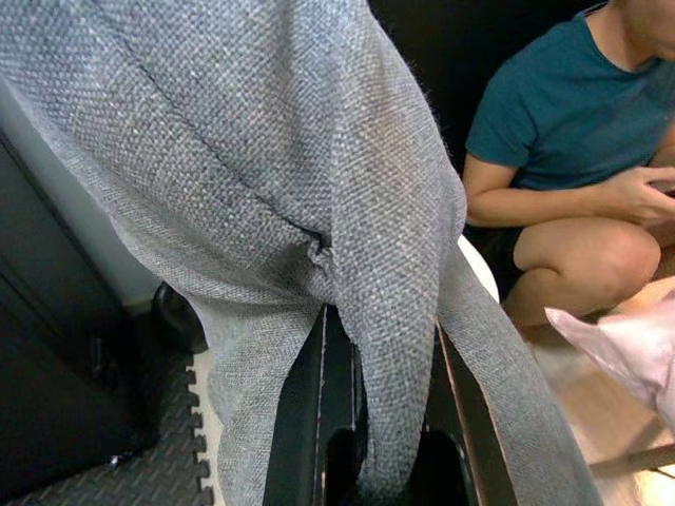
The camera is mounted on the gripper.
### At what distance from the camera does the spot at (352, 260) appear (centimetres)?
6.3

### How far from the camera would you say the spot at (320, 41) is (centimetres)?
6.5

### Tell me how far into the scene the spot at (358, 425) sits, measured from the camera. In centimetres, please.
6.1

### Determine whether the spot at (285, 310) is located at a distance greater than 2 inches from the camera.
yes

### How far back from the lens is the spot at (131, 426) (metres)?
0.803

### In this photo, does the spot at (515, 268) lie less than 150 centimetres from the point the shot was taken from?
yes

